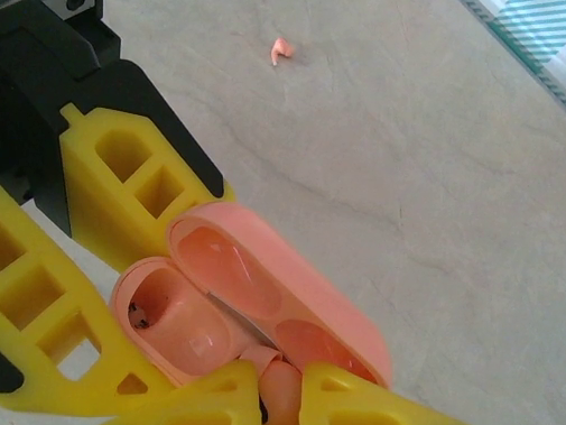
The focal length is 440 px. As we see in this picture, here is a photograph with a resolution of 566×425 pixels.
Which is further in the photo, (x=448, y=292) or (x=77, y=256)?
(x=448, y=292)

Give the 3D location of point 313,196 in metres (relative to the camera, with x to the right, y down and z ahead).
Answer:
(0.028, -0.014, 0.409)

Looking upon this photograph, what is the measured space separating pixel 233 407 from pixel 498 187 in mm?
441

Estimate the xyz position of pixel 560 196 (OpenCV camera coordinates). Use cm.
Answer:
(28.4, -1.6, 45.4)

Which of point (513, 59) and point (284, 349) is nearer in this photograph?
point (284, 349)

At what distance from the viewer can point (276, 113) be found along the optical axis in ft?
1.447

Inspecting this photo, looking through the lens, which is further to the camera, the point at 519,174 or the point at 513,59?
the point at 513,59

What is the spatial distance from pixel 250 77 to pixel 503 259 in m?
0.304

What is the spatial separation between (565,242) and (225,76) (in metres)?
0.374

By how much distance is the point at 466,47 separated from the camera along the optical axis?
52.4 cm

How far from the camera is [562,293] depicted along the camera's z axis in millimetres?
408

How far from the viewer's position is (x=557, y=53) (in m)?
0.516

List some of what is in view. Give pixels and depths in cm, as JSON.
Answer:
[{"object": "open case", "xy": [244, 287], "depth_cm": 9.8}, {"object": "table", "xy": [446, 175], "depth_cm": 44.3}, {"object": "earbud", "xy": [276, 386], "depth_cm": 9.7}]

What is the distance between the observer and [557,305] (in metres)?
0.402

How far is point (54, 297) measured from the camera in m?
0.088

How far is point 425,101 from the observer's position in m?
0.479

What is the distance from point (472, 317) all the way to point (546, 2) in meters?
0.373

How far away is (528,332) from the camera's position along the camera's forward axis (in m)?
0.387
